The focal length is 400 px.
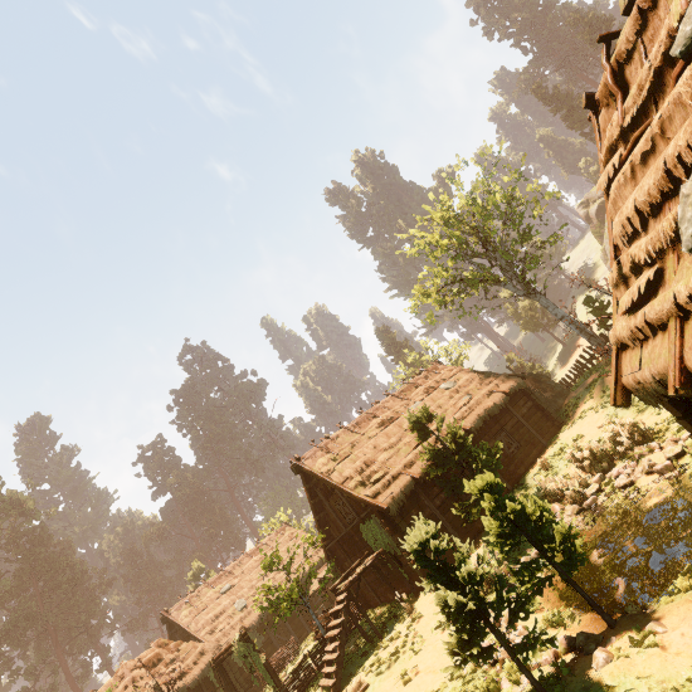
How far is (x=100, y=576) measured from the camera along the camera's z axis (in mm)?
62885

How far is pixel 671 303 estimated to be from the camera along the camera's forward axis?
17.1ft

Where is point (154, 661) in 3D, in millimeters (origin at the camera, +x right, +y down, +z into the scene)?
(-10772, 17793, 24101)

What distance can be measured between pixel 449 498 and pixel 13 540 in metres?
62.5

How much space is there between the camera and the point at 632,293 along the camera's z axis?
20.3 ft

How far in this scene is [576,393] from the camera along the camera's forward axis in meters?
23.2

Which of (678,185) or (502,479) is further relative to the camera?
(502,479)

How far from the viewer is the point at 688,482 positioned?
36.1 ft

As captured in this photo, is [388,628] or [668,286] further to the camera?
[388,628]

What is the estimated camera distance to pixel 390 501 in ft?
55.0

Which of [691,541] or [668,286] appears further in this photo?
[691,541]

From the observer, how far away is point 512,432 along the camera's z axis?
70.0 feet

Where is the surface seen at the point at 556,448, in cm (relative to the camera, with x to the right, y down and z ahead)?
(1019, 490, 1920)

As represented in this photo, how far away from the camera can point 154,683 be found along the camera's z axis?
876 inches

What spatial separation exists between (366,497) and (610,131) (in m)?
15.0

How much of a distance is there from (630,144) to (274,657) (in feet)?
104

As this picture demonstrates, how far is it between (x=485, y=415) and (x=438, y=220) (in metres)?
12.8

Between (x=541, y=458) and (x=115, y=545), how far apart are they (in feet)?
294

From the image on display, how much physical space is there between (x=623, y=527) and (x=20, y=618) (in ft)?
199

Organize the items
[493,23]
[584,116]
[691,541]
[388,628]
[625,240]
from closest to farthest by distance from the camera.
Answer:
[625,240] → [691,541] → [388,628] → [584,116] → [493,23]

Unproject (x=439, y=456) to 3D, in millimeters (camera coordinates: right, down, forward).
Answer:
(3981, 4582, 16936)

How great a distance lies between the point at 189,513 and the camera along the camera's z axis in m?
67.7

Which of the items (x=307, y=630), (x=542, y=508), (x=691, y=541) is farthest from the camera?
(x=307, y=630)
